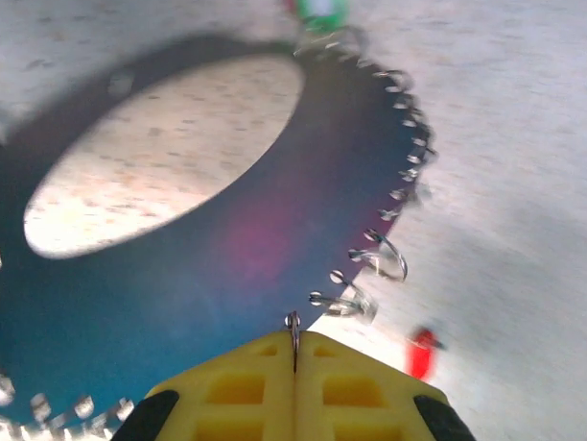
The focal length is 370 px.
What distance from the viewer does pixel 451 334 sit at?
29.1 cm

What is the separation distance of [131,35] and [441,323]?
26.9cm

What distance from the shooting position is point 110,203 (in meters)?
0.16

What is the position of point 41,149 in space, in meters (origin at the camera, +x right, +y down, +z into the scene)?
(-0.100, -0.028, 0.146)

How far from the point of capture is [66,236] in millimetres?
160

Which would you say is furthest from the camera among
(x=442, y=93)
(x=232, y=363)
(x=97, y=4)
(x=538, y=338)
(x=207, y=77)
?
(x=538, y=338)

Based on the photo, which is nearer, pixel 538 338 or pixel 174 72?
pixel 174 72

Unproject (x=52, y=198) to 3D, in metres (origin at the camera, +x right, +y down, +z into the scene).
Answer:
(-0.100, -0.009, 0.153)

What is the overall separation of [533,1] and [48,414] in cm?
34.7

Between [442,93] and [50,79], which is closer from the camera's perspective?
[50,79]

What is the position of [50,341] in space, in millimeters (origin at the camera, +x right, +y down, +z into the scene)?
(-108, 54, 164)

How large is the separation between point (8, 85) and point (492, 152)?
26.7 cm

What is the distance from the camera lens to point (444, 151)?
23.3 centimetres

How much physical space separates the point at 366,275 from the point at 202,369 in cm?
17.7

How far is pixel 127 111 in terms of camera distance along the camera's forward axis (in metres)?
0.15

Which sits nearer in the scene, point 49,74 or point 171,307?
point 49,74

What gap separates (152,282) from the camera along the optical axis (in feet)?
0.58

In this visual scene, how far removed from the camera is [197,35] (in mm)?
158

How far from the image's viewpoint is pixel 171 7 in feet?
0.49

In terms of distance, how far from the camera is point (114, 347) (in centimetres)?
17.3

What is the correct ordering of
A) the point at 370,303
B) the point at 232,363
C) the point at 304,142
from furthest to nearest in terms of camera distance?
the point at 370,303, the point at 304,142, the point at 232,363

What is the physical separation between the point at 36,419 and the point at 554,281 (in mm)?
385

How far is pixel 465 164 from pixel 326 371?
0.697 feet
